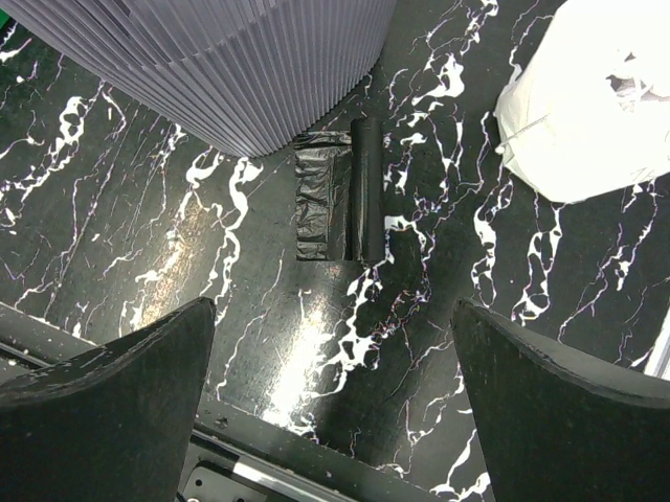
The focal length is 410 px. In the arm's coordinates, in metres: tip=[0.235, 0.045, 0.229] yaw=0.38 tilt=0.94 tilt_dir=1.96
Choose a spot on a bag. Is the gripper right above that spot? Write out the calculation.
Bag: at (584, 115)
Going straight down, the gripper lands at: (342, 294)
Error right in the image ≈ 0.167 m
Error up in the image ≈ 0.122 m
Image right, in the arm's axes = (cos(yaw), sin(yaw)) = (cos(0.38), sin(0.38)) = (0.929, 0.371)
Image up, in the arm's axes = (-sin(yaw), cos(yaw)) = (-0.371, 0.929)
Move = error right * image right + error up * image up = 0.167 * (0.929, 0.371) + 0.122 * (-0.371, 0.929) = (0.110, 0.175) m
Goal = tip + move = (0.235, 0.045) + (0.110, 0.175) = (0.345, 0.220) m
Distance to move = sqrt(0.110^2 + 0.175^2) = 0.207 m
Lined up (within 0.02 m)? 0.207 >= 0.02, so no
